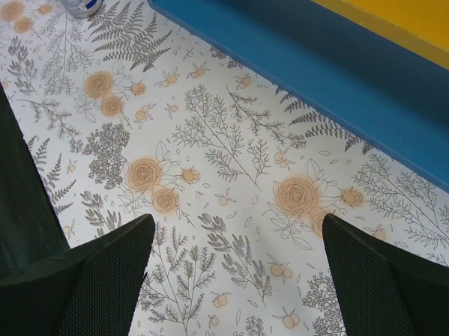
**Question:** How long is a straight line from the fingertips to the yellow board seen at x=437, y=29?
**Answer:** 0.173 meters from the fingertips.

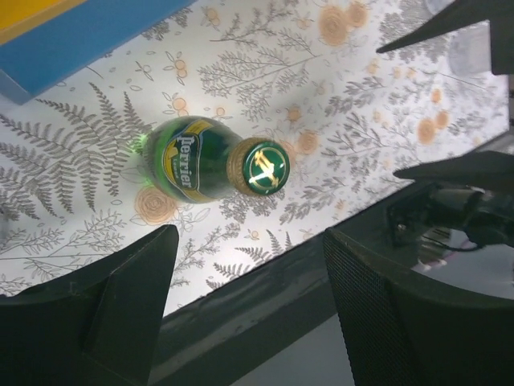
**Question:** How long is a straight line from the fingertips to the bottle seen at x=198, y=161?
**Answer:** 0.056 meters from the fingertips.

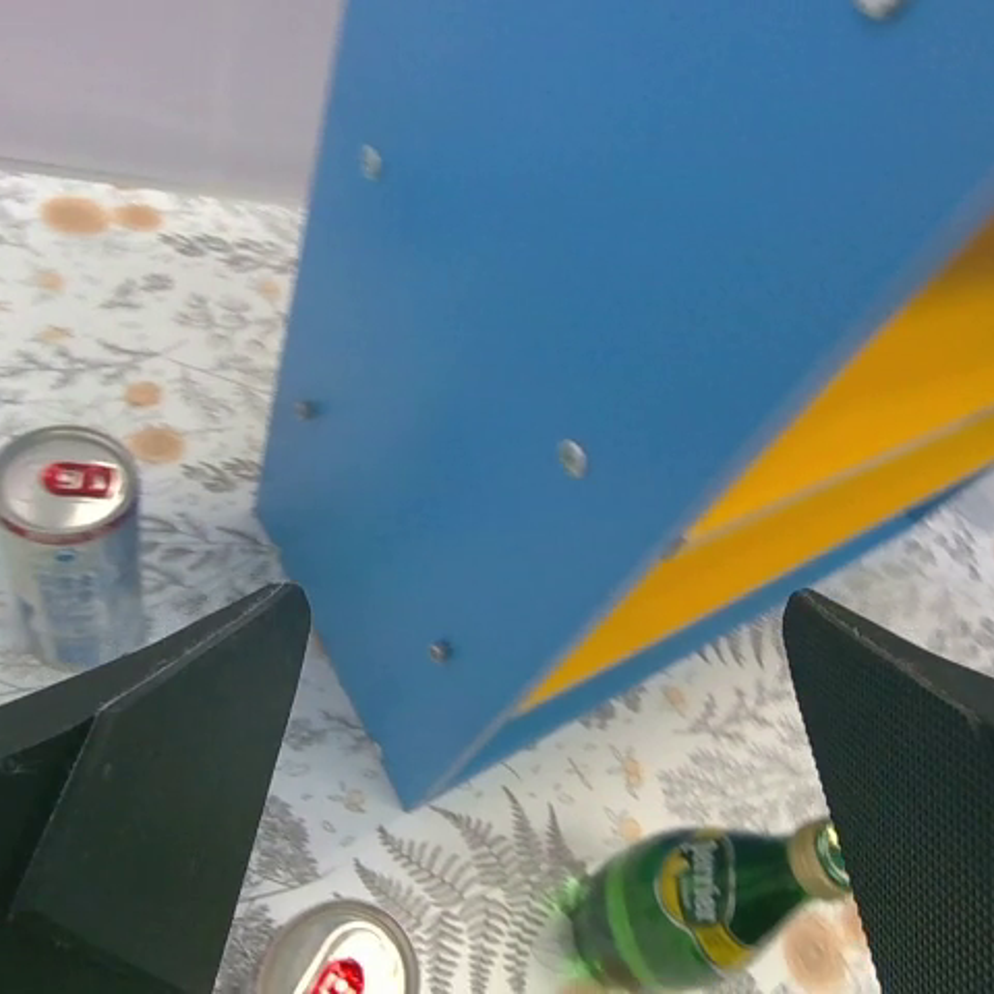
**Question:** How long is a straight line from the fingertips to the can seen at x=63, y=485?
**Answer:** 0.246 meters from the fingertips.

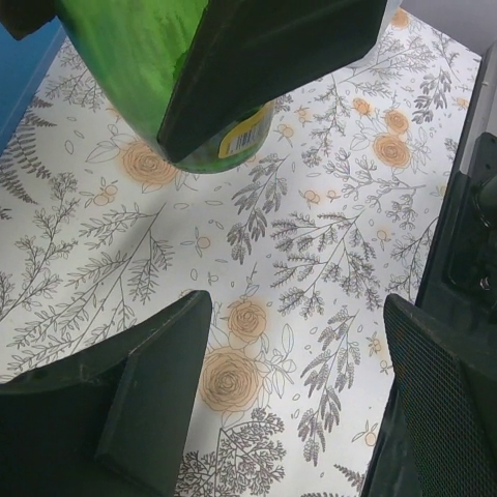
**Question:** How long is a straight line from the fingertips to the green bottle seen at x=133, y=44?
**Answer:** 0.096 meters from the fingertips.

